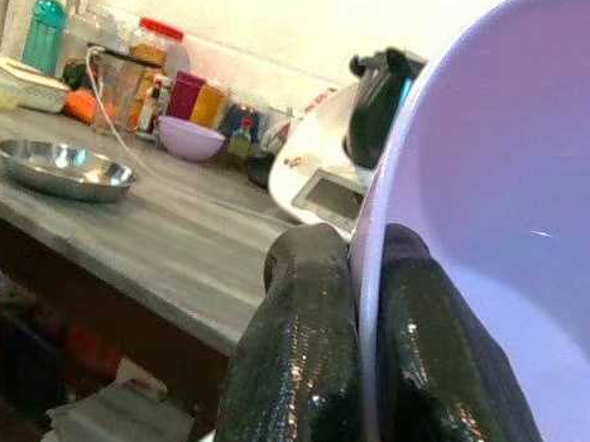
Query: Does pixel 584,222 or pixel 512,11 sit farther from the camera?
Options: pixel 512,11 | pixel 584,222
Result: pixel 584,222
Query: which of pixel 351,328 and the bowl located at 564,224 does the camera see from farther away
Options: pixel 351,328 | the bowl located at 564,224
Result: the bowl located at 564,224
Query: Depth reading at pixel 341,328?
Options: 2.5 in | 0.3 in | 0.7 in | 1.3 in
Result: 2.5 in
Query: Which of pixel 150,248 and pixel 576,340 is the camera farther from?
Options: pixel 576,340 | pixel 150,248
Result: pixel 150,248
